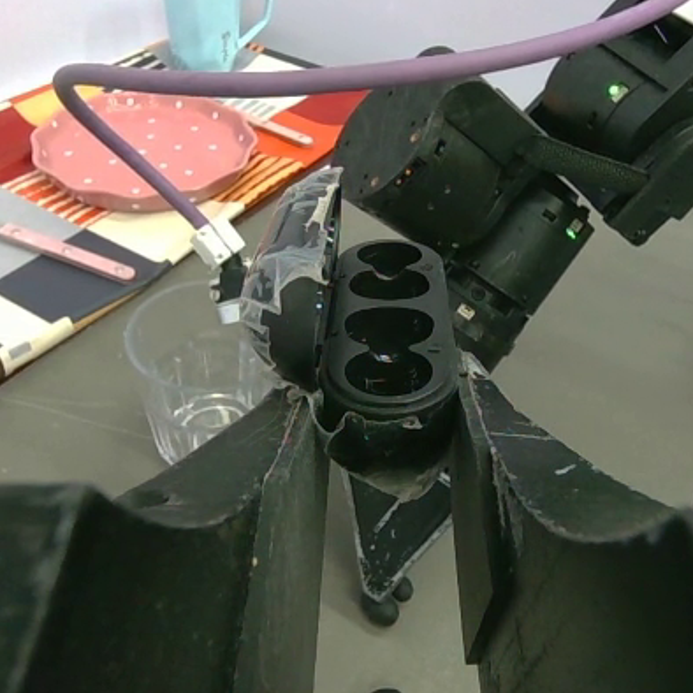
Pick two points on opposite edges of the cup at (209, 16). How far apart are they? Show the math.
Actual span ≈ 12.0 cm
Endpoints: (166, 16), (269, 16)
Span in the image = 269 - 166 = 103 px
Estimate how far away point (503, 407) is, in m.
0.108
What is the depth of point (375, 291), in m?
0.139
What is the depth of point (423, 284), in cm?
13.8
